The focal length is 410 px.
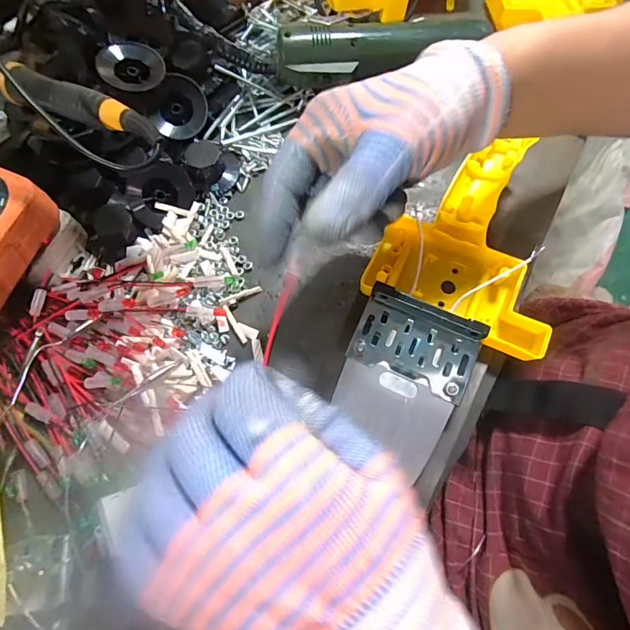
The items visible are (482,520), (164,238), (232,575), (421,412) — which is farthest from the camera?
(482,520)

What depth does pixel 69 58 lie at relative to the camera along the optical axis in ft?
1.085

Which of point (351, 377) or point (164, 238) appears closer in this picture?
point (351, 377)

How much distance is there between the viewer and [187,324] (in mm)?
292

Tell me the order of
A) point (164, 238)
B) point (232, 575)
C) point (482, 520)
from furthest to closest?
1. point (482, 520)
2. point (164, 238)
3. point (232, 575)

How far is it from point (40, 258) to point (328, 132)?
22.2 cm

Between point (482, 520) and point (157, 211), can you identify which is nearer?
point (157, 211)

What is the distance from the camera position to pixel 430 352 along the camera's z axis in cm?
26.4

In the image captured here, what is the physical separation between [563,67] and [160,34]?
1.049 ft

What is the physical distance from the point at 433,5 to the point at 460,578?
52.5 cm

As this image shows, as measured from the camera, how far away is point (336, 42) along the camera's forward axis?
340mm

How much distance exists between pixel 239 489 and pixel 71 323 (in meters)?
0.215

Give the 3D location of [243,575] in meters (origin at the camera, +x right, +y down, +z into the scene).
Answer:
(-0.022, 0.080, 0.127)

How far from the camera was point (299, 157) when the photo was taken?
20.0cm

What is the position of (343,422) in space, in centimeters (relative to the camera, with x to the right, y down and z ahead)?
(1.1, 4.3, 16.7)

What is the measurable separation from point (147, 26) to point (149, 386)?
0.305 meters

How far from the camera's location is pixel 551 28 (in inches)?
7.94

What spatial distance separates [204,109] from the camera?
34.6cm

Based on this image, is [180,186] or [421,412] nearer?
[421,412]

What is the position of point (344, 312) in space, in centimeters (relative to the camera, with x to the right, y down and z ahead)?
(2.1, -0.2, 29.7)

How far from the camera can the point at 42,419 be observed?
257mm

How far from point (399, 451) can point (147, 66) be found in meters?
0.347

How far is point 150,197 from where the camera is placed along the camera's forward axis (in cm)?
31.4
